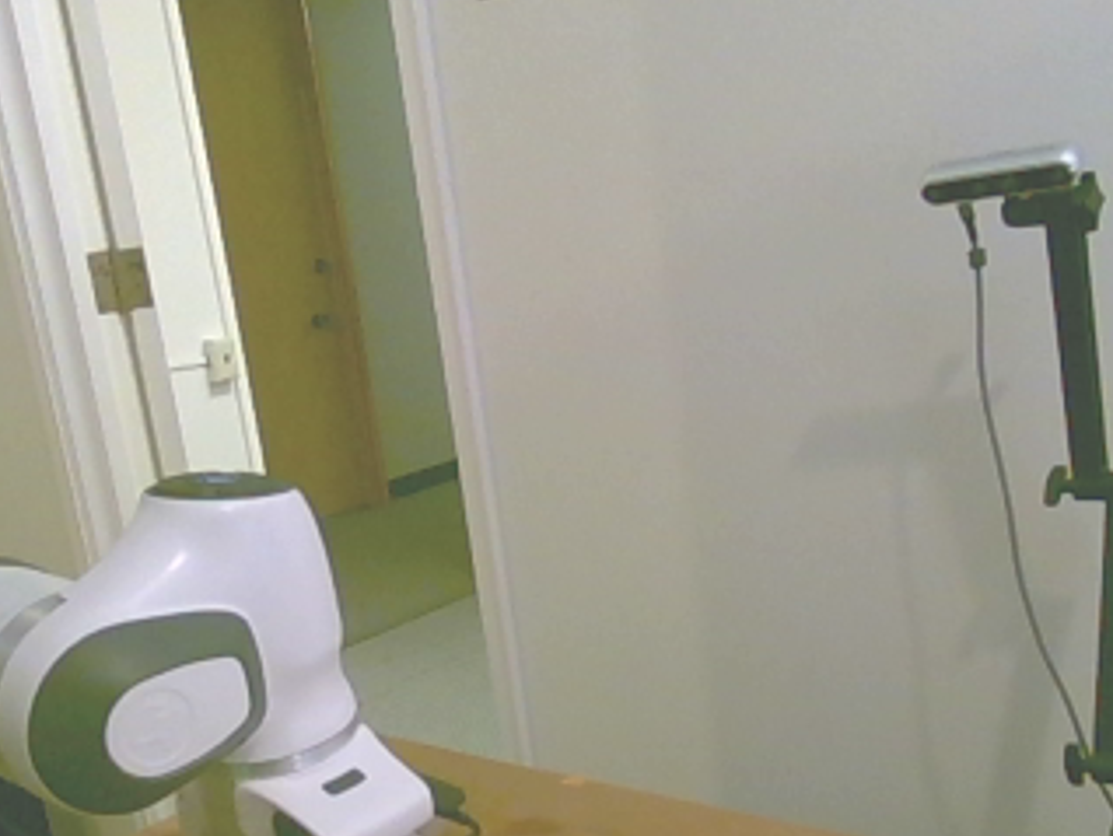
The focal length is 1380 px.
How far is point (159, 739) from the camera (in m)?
0.581
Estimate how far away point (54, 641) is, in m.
0.571
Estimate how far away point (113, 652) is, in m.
0.568
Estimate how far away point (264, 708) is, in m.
0.620
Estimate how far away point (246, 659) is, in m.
0.607
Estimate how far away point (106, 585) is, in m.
0.593
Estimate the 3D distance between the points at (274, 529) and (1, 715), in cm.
14.0
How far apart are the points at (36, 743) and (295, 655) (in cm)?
12.5
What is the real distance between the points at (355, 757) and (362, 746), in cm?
0.9
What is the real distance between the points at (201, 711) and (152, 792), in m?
0.039
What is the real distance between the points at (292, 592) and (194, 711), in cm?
7.5
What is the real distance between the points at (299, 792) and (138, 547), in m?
0.138
